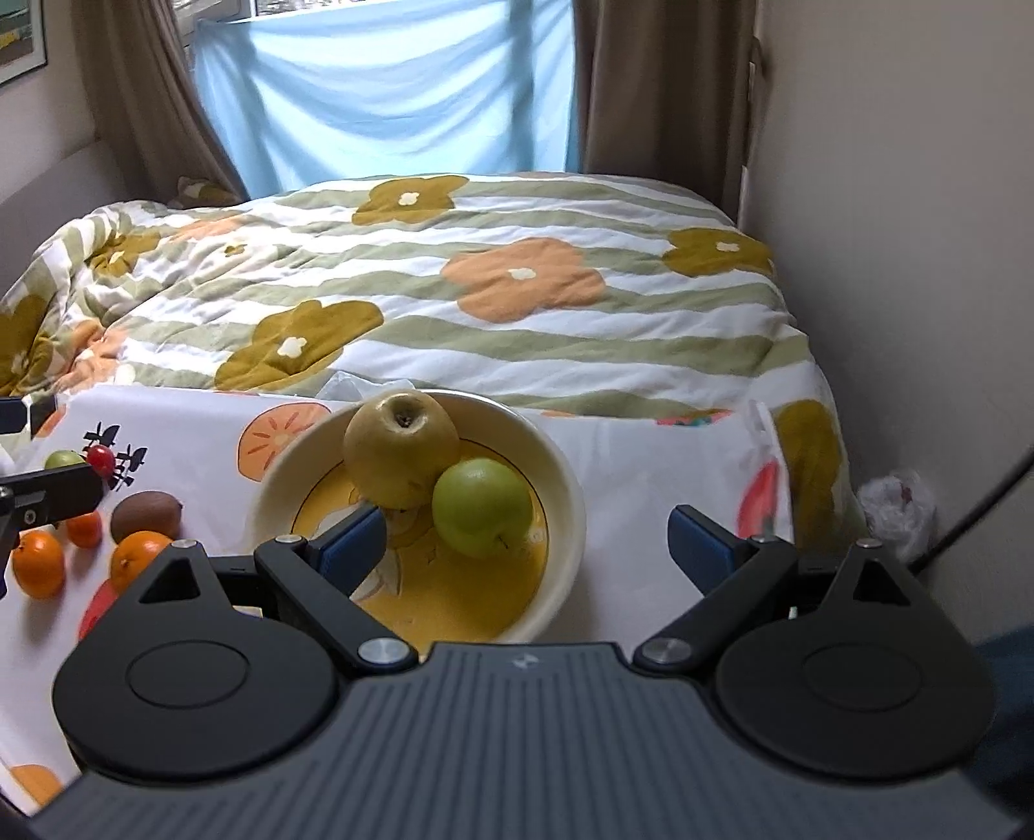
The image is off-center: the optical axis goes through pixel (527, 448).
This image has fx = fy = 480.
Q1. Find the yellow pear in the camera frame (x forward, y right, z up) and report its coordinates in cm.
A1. (26.1, -6.7, -2.7)

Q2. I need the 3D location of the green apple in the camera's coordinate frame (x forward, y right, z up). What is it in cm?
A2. (24.4, -2.1, -5.6)

